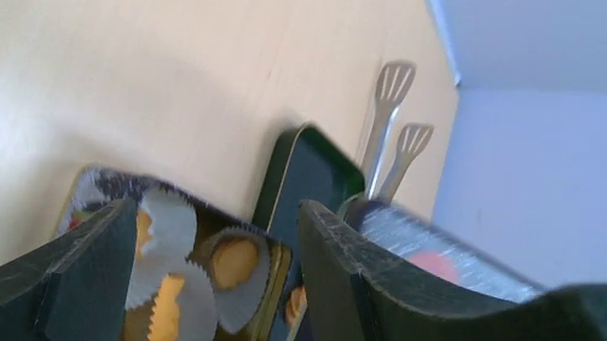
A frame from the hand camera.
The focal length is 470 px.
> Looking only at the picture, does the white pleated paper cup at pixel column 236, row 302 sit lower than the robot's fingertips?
yes
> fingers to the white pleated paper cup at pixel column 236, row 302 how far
21.1 centimeters
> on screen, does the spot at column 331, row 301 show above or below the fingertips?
below
